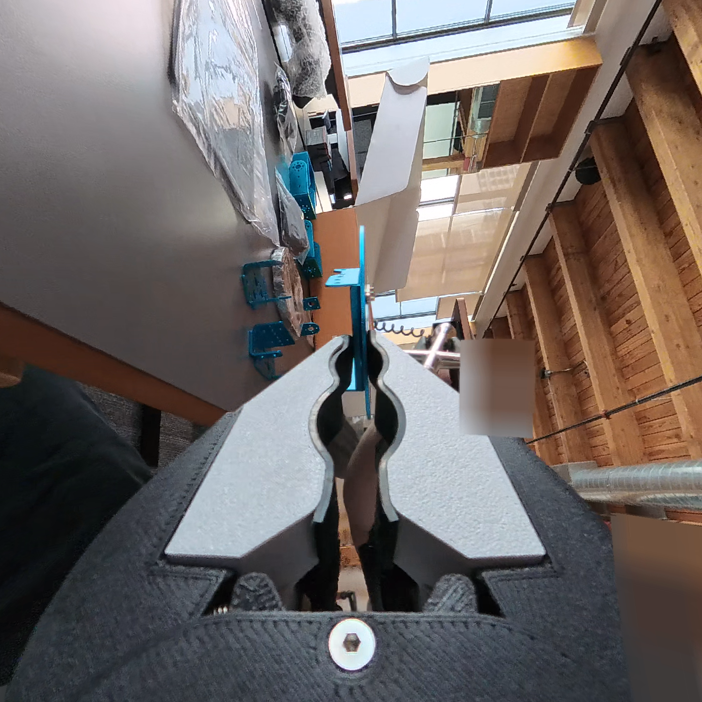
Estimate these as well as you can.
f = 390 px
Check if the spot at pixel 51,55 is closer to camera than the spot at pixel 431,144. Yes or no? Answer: Yes.
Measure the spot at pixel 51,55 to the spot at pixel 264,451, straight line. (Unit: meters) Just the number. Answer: 0.172
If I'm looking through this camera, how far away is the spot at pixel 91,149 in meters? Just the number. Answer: 0.167
